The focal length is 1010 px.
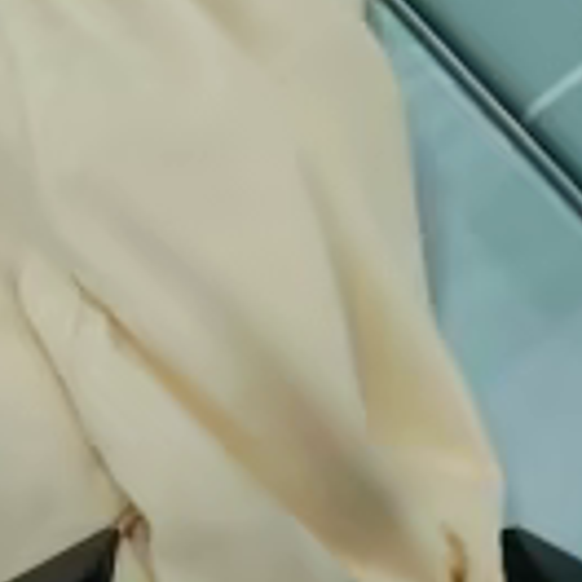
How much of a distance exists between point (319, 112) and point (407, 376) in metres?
0.074

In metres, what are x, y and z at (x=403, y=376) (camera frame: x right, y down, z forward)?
(0.028, 0.022, 0.252)

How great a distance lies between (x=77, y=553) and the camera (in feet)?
0.580

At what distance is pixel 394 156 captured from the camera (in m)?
0.267

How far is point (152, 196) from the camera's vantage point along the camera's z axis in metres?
0.268

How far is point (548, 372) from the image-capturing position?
0.252 m

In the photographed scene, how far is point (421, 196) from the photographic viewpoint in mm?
268

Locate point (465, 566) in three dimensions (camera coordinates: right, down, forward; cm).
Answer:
(4.2, 6.6, 23.8)

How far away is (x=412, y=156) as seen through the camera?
0.270m

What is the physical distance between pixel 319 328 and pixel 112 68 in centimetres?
9.3

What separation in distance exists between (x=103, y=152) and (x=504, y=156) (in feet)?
0.347

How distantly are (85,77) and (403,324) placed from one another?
0.110 meters

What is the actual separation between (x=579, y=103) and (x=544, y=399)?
3.08 inches

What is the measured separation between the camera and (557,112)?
0.267m

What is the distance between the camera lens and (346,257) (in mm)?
259

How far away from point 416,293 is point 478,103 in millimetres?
56

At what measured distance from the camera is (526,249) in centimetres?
26.0

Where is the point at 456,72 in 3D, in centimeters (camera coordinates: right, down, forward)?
(4.4, -5.8, 27.4)
